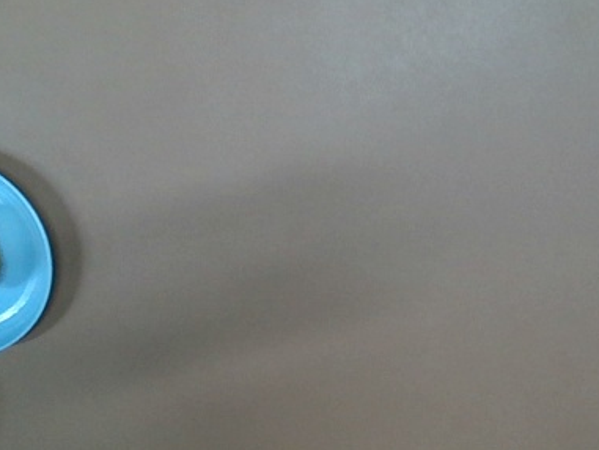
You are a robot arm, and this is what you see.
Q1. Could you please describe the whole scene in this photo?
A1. The photo shows a mostly bare, grey-brown surface with soft shadows across it. At the left edge, part of a round, light blue dish is visible, cut off by the frame. The rest of the surface looks empty.

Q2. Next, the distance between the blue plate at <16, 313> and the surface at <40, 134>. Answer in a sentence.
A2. A straight line from the blue plate at <16, 313> to the surface at <40, 134> would be 17.2 cm long.

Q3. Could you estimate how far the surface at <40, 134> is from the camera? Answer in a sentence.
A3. The z-distance from the camera to the surface at <40, 134> is 57.8 cm.

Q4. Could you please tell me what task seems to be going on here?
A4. No clear task can be seen, as the view is mostly of an empty surface.

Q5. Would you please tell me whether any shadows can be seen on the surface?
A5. Yes, there are soft shadows.

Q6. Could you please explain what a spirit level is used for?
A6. A spirit level is used to check whether a surface is perfectly horizontal or vertical.

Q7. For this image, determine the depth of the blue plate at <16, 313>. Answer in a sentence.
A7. From the viewpoint of this photo, the blue plate at <16, 313> is 59.8 cm away.

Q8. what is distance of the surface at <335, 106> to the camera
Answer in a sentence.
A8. Relative to the camera, the surface at <335, 106> sits at a depth of 55.3 cm.

